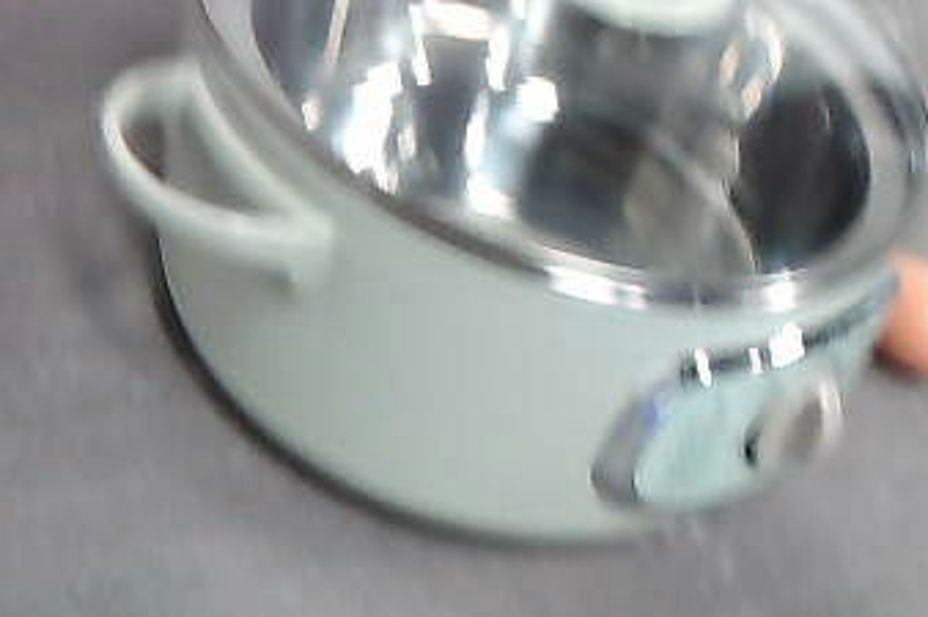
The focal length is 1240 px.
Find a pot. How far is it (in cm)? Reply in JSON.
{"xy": [446, 344], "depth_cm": 33.8}
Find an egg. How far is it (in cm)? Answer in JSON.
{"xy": [926, 319], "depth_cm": 54.9}
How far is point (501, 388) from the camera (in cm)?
34.7
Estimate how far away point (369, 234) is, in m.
0.322
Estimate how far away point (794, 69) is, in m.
0.470
